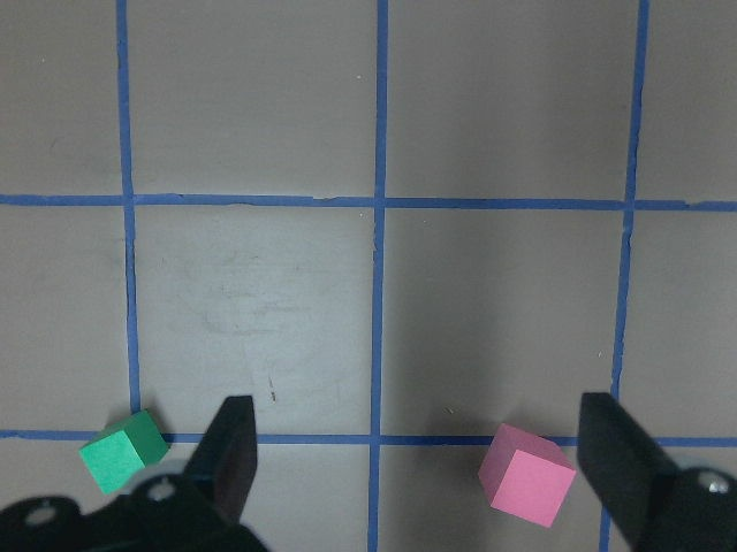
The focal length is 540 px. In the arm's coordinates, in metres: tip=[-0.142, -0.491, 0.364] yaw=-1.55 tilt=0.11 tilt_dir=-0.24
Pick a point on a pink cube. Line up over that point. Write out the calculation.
Pink cube: pixel (525, 474)
Where the gripper would land: (388, 276)
Gap right in the picture ≈ 0.118 m
Gap up in the picture ≈ -0.173 m
Picture right, in the arm's axes = (cos(yaw), sin(yaw)) = (cos(-1.55), sin(-1.55)) = (0.021, -1.000)
Picture up, in the arm's axes = (-sin(yaw), cos(yaw)) = (1.000, 0.021)
Move = gap right · picture right + gap up · picture up = 0.118 · (0.021, -1.000) + (-0.173) · (1.000, 0.021) = (-0.171, -0.122) m
Goal = tip + move = (-0.142, -0.491) + (-0.171, -0.122) = (-0.313, -0.613) m
Length of the move = √((-0.171)² + (-0.122)²) = 0.210 m
Already lined up (within 0.02 m)? 0.210 ≥ 0.02, so no
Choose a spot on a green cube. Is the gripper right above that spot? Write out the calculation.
Green cube: pixel (129, 445)
Where the gripper would land: (388, 276)
Gap right in the picture ≈ -0.235 m
Gap up in the picture ≈ -0.142 m
Picture right, in the arm's axes = (cos(yaw), sin(yaw)) = (cos(-1.55), sin(-1.55)) = (0.021, -1.000)
Picture up, in the arm's axes = (-sin(yaw), cos(yaw)) = (1.000, 0.021)
Move = gap right · picture right + gap up · picture up = -0.235 · (0.021, -1.000) + (-0.142) · (1.000, 0.021) = (-0.147, 0.232) m
Goal = tip + move = (-0.142, -0.491) + (-0.147, 0.232) = (-0.289, -0.259) m
Length of the move = √((-0.147)² + 0.232²) = 0.275 m
Lined up (within 0.02 m)? 0.275 ≥ 0.02, so no
